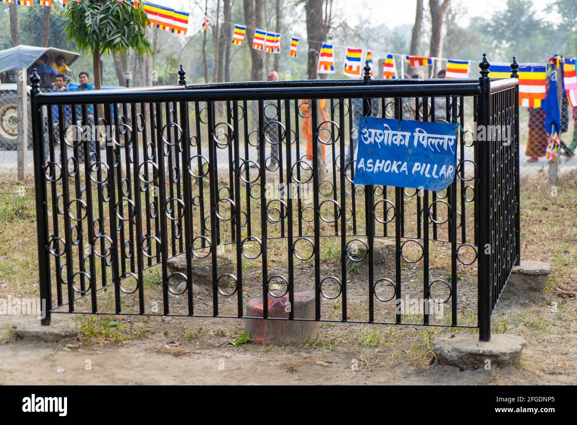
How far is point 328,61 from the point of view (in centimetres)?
1241

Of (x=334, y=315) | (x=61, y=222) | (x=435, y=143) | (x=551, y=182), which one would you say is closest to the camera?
(x=435, y=143)

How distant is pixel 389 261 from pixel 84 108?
3.25 metres

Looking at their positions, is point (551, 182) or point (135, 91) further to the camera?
point (551, 182)

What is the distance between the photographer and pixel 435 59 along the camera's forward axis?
1239cm

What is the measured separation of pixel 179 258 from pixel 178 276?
0.15 metres

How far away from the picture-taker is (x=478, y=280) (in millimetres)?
3961

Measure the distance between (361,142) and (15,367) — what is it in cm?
234

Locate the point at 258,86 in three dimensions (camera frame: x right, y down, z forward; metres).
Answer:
(-0.25, -1.05, 5.88)

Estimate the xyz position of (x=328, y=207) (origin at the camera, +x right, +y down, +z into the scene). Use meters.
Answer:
(0.52, -0.07, 9.14)

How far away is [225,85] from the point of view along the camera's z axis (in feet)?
19.2

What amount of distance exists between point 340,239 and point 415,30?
17.0 metres

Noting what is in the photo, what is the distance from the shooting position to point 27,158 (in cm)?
1075

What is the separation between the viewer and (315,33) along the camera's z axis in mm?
13344

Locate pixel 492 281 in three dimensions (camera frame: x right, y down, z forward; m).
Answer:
(1.23, 0.41, 4.26)

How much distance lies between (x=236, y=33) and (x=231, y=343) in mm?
9414

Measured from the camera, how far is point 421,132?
395 centimetres

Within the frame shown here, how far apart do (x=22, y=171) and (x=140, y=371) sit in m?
7.09

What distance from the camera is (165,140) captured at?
15.2 feet

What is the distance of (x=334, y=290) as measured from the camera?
234 inches

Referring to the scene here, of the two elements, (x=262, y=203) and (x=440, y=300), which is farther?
(x=440, y=300)

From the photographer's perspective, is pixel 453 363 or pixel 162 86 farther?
pixel 162 86

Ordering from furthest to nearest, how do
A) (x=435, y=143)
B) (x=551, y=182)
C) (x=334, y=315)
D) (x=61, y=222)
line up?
(x=551, y=182)
(x=61, y=222)
(x=334, y=315)
(x=435, y=143)
